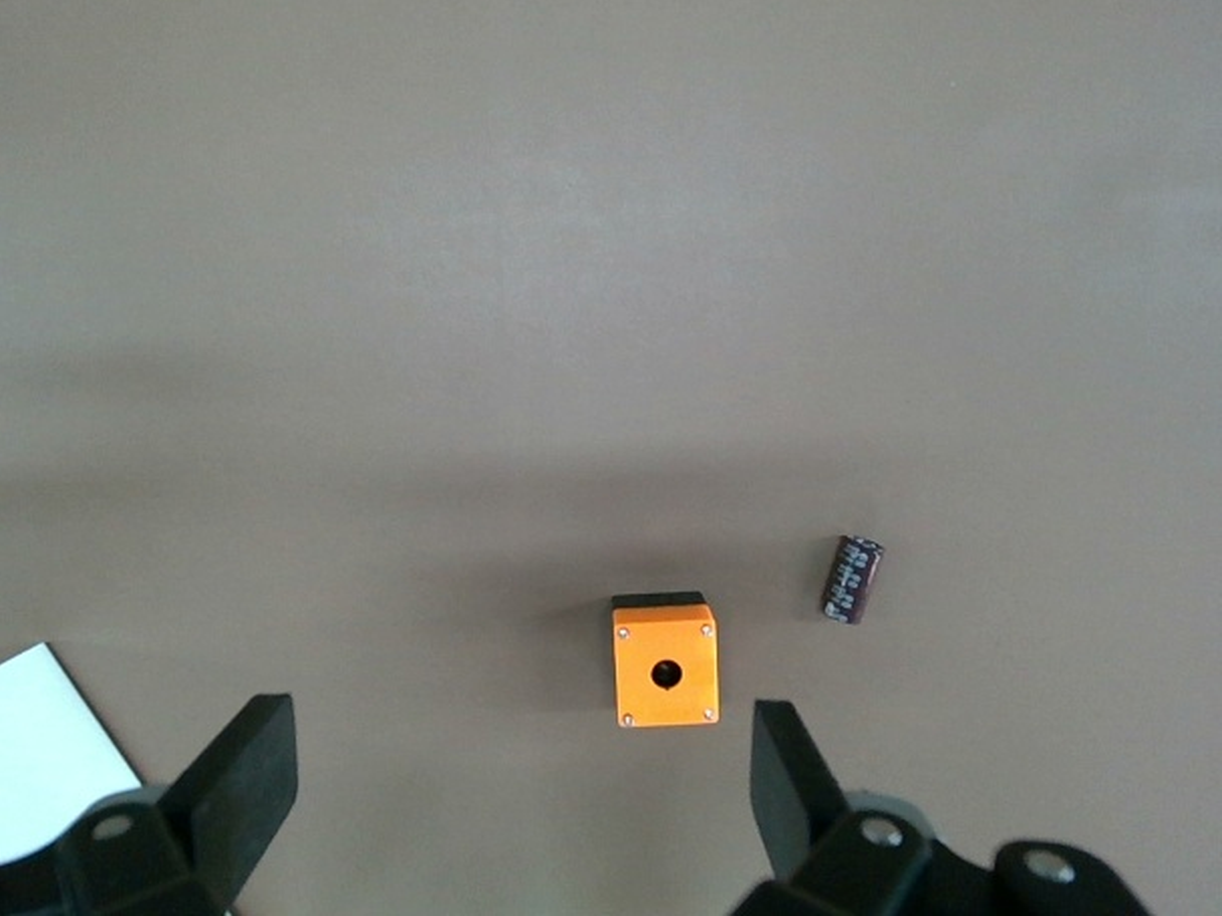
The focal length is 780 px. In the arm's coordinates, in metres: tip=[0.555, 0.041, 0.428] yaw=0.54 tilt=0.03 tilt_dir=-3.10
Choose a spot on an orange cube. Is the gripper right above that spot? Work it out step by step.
Orange cube: at (667, 665)
Going straight down, the gripper lands at: (577, 455)
Error right in the picture ≈ 0.066 m
Error up in the picture ≈ -0.151 m
Picture right, in the arm's axes = (cos(yaw), sin(yaw)) = (cos(0.54), sin(0.54)) = (0.858, 0.514)
Picture up, in the arm's axes = (-sin(yaw), cos(yaw)) = (-0.514, 0.858)
Move = error right * picture right + error up * picture up = 0.066 * (0.858, 0.514) + (-0.151) * (-0.514, 0.858) = (0.134, -0.096) m
New position = tip + move = (0.555, 0.041) + (0.134, -0.096) = (0.689, -0.055) m
Length of the move = sqrt(0.134^2 + (-0.096)^2) = 0.165 m
Lined up (within 0.02 m)? 0.165 >= 0.02, so no
